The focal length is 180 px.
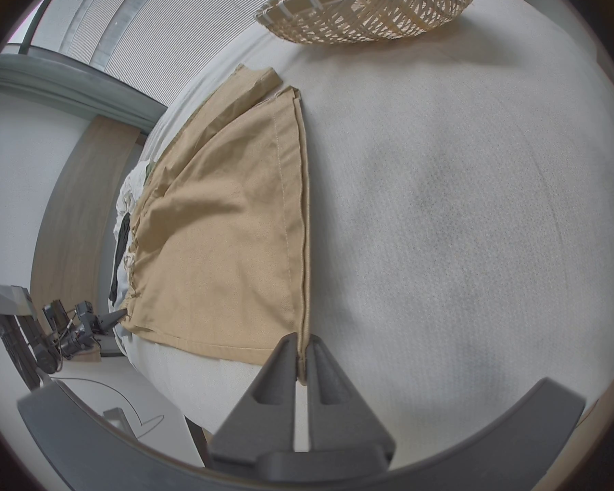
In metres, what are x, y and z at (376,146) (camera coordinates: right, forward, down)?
(0.043, 0.097, -0.060)

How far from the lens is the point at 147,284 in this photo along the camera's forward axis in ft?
0.77

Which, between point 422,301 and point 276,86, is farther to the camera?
point 276,86

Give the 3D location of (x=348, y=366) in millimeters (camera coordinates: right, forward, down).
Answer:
(24, 88, 69)

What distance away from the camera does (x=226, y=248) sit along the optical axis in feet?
0.49

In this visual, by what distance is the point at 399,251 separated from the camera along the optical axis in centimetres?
8.5

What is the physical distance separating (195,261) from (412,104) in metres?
0.24

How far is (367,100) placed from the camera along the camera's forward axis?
103mm

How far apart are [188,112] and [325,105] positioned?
1.649 feet

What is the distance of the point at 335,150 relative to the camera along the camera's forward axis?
0.11m

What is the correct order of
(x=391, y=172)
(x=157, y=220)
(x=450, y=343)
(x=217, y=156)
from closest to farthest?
(x=450, y=343)
(x=391, y=172)
(x=217, y=156)
(x=157, y=220)

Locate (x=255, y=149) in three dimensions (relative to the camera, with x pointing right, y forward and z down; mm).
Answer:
(-45, 139, -84)

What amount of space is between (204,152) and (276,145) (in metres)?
0.10

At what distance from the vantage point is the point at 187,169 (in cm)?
18.0

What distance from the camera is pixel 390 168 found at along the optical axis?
91mm

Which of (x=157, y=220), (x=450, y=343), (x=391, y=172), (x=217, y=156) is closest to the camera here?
(x=450, y=343)

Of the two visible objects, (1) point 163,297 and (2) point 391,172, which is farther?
(1) point 163,297

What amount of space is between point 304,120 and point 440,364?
0.19 metres

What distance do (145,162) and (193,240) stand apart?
55.9cm

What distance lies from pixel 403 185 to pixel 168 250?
28.4cm

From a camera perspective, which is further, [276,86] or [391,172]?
[276,86]

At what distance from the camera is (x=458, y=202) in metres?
0.07

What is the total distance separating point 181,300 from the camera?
0.592 ft
